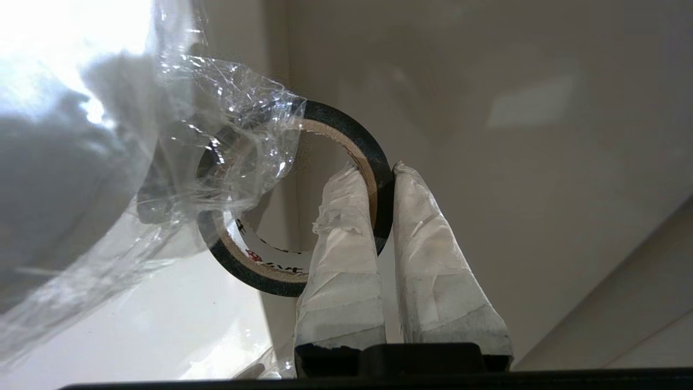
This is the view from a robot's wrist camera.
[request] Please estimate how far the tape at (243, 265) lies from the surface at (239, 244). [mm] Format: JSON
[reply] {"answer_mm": 8}
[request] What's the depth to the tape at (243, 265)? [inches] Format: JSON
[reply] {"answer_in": 5.1}
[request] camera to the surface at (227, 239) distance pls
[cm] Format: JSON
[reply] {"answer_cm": 12.7}
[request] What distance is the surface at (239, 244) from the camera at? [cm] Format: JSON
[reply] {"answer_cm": 12.8}
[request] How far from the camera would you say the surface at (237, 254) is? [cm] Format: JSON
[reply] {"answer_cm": 12.7}
